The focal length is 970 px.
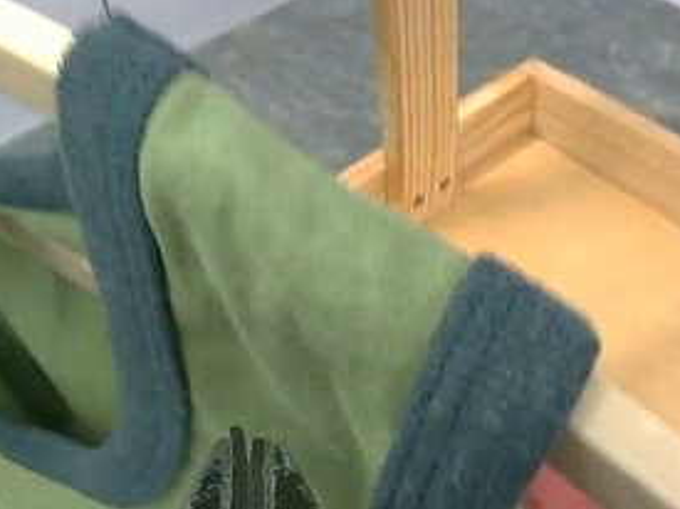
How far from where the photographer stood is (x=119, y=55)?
0.126 metres

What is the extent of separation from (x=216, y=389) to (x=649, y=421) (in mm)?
70

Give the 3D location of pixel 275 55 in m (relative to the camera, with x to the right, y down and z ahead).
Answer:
(-0.053, -0.158, 0.784)

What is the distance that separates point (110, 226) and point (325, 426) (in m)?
0.041

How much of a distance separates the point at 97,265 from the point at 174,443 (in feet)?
0.134

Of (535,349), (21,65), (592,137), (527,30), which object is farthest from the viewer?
(527,30)

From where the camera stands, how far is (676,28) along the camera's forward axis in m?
0.751

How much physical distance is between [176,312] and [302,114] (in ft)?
1.957

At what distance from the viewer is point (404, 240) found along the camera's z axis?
114mm

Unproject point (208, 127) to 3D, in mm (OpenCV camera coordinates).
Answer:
(-17, -16, 122)

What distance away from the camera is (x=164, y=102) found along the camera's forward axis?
0.123 m

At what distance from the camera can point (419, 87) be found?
54.8cm

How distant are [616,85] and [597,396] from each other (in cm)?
63.8

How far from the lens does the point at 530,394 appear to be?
0.106 m

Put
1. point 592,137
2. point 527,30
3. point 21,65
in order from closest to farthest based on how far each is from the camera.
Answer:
point 21,65 → point 592,137 → point 527,30

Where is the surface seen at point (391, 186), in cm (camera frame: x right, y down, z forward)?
(3.0, -4.0, 59.6)

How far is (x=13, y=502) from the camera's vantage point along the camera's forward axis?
25.7cm

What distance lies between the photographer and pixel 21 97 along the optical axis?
14.0cm

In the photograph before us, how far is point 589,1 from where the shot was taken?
0.788 m

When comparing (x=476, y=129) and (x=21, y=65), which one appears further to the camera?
(x=476, y=129)

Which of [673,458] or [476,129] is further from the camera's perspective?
[476,129]
